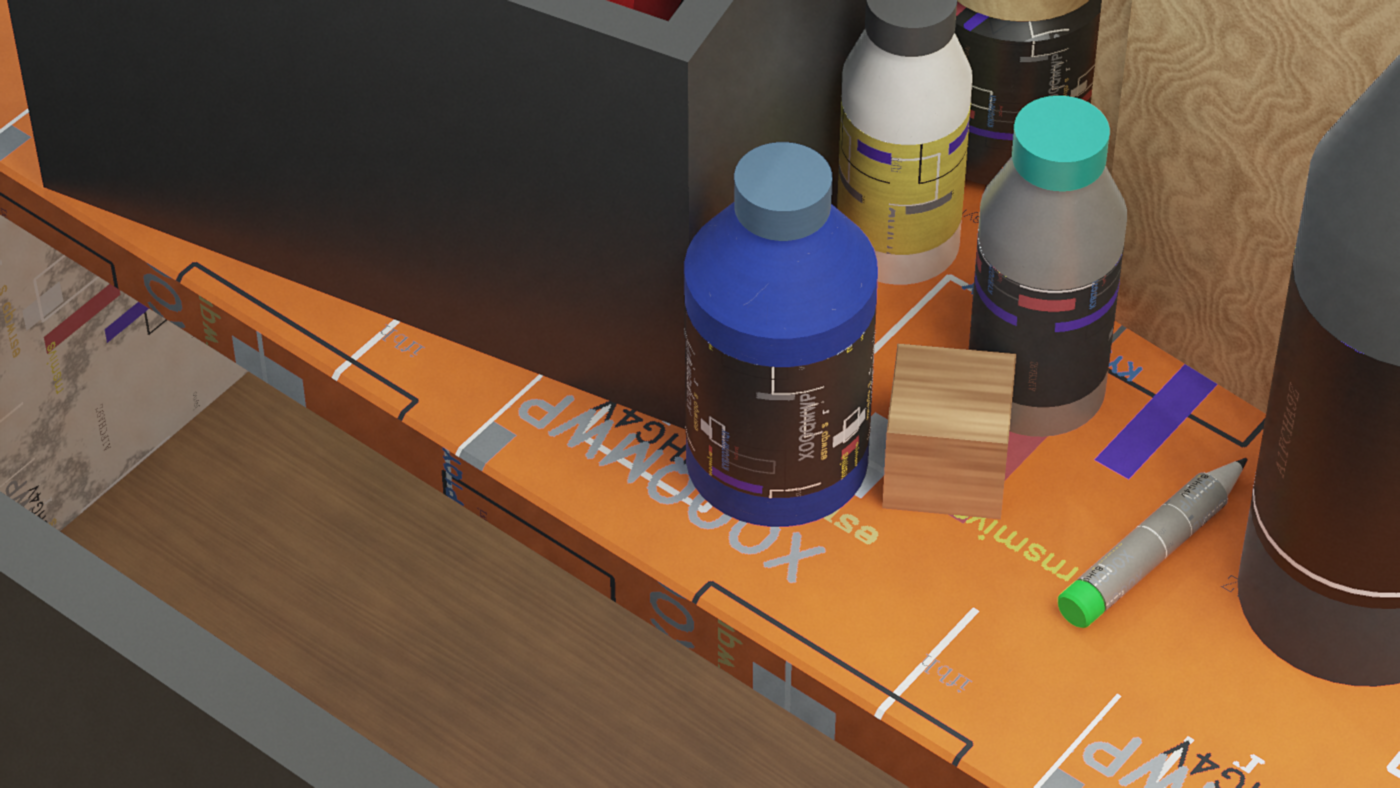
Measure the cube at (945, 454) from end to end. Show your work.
Actual size ~ 5.4 cm
Endpoints: (940, 513), (955, 349)
Size in the image = sqrt((955 - 940)**2 + (513 - 349)**2) = 165 px
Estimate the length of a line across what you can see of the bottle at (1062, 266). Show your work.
Actual size ~ 4.7 cm
Endpoints: (976, 259), (1120, 272)
Size in the image = sqrt((1120 - 976)**2 + (272 - 259)**2) = 145 px
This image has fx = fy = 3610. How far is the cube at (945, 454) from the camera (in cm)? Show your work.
Depth = focal length * actual size / size in the image = 3610 * 5.4 / 165 = 118.1 cm
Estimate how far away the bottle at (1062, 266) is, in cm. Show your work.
Depth = focal length * actual size / size in the image = 3610 * 4.7 / 145 = 117.0 cm
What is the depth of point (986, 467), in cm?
117.4
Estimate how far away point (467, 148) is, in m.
1.169
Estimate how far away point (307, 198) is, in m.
1.228
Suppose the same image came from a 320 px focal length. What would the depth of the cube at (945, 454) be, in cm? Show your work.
Depth = focal length * actual size / size in the image = 320 * 5.4 / 165 = 10.5 cm
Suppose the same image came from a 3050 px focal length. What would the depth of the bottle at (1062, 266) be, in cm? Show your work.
Depth = focal length * actual size / size in the image = 3050 * 4.7 / 145 = 98.9 cm
